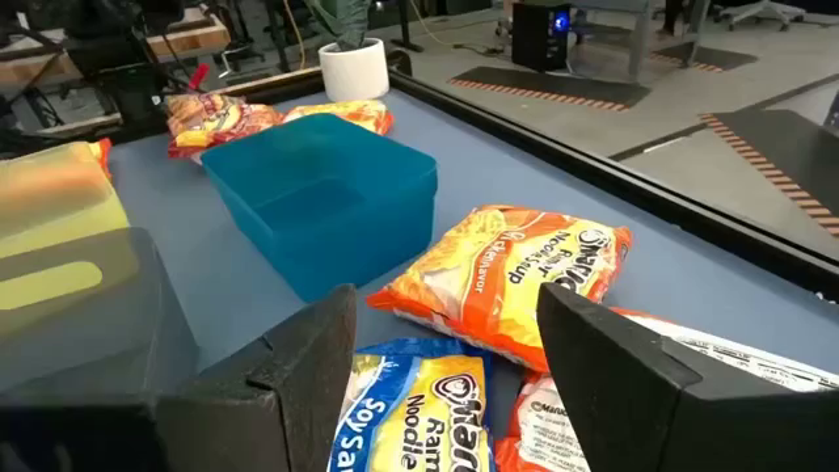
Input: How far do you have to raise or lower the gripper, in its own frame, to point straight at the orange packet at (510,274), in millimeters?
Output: 52 millimeters down
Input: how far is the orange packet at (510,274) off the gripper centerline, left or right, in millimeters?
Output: 42 millimeters to the right
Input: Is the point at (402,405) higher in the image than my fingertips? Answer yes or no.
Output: no
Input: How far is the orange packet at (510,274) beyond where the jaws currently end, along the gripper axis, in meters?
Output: 0.122 meters
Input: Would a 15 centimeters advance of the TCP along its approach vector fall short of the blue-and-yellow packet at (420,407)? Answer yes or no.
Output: no
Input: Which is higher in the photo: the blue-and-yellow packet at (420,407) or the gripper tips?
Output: the gripper tips
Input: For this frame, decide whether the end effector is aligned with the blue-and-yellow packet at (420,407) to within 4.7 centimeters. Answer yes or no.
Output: no
